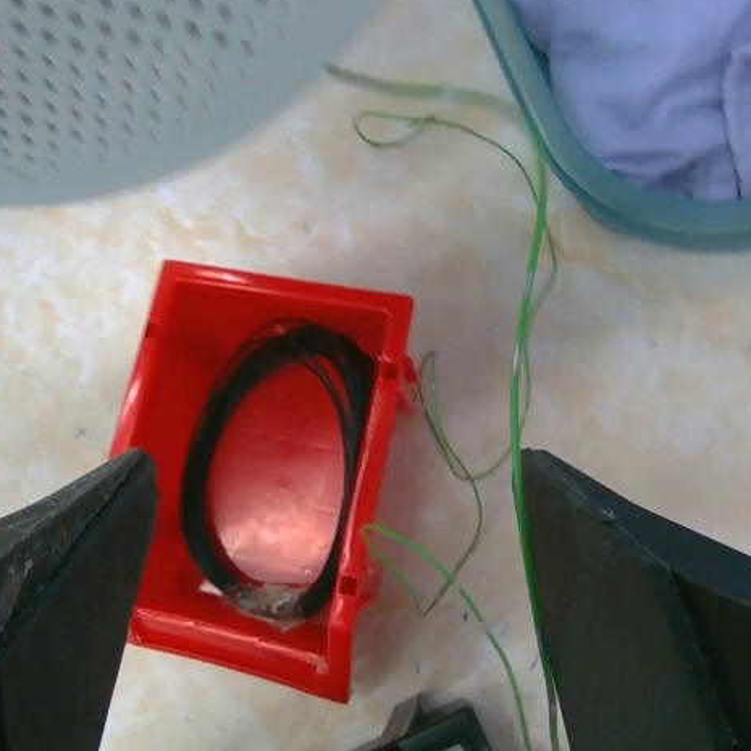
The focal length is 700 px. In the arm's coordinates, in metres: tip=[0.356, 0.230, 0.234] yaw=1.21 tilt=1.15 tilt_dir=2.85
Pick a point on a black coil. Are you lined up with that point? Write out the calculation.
Black coil: pixel (278, 461)
Where the gripper would land if lowered vertically: (405, 522)
Gap right in the image ≈ -0.066 m
Gap up in the image ≈ 0.032 m
Image right, in the arm's axes = (cos(yaw), sin(yaw)) = (cos(1.21), sin(1.21)) = (0.353, 0.936)
Image up, in the arm's axes = (-sin(yaw), cos(yaw)) = (-0.936, 0.353)
Move = gap right × image right + gap up × image up = -0.066 × (0.353, 0.936) + 0.032 × (-0.936, 0.353) = (-0.053, -0.050) m
New position = tip + move = (0.356, 0.230) + (-0.053, -0.050) = (0.303, 0.180) m
Length of the move = √((-0.053)² + (-0.050)²) = 0.073 m
Lined up (within 0.02 m)? 0.073 ≥ 0.02, so no
